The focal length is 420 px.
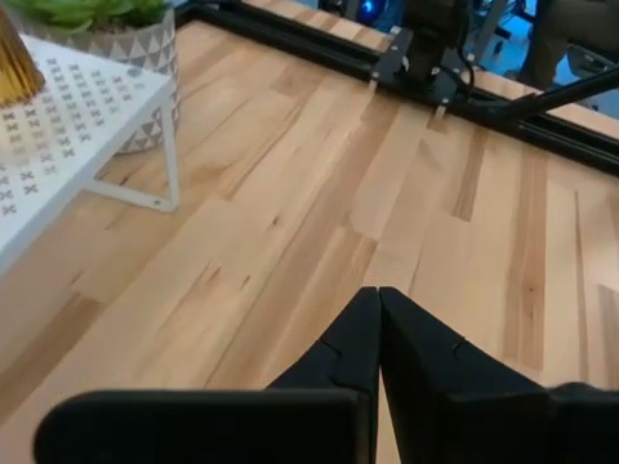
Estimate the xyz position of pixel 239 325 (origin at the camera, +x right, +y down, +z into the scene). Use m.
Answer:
(-0.058, 0.078, 0.354)

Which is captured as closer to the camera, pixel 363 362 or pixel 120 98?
pixel 363 362

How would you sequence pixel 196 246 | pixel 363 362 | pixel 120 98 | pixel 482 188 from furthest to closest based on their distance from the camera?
1. pixel 482 188
2. pixel 196 246
3. pixel 120 98
4. pixel 363 362

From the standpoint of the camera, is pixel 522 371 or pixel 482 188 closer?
pixel 522 371

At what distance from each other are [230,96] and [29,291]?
13.13 inches

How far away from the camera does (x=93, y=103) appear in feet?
0.950

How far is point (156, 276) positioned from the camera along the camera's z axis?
374 millimetres

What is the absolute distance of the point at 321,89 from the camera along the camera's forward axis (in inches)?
23.83

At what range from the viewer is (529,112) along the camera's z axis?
0.573 meters

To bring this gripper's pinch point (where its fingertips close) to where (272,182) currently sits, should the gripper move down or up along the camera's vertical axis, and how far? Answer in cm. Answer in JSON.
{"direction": "up", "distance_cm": 7.5}

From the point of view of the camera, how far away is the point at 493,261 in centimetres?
43.6

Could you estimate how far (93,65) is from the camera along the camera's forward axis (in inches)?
12.58

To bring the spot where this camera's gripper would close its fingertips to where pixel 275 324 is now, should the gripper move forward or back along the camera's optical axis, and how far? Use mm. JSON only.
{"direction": "forward", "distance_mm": 250}

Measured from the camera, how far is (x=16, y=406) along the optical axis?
0.298 metres

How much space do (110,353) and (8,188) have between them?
0.149m

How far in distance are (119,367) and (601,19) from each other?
200.5 centimetres

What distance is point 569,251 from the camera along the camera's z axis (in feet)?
1.509

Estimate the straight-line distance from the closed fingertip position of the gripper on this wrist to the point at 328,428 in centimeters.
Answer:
7.5

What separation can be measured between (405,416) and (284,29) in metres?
0.711

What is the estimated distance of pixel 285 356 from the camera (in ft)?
1.117

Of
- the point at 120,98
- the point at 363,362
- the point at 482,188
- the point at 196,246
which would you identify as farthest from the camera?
the point at 482,188

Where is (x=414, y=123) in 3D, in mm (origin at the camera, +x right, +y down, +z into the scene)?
(150, -155, 586)

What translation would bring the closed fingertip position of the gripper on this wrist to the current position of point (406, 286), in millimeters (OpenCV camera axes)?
(76, 33, 291)

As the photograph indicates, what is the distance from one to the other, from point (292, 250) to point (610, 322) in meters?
0.334

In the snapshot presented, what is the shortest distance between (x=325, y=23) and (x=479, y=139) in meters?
0.362

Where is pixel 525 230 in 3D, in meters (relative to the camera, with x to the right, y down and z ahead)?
(0.255, -0.002, 0.472)
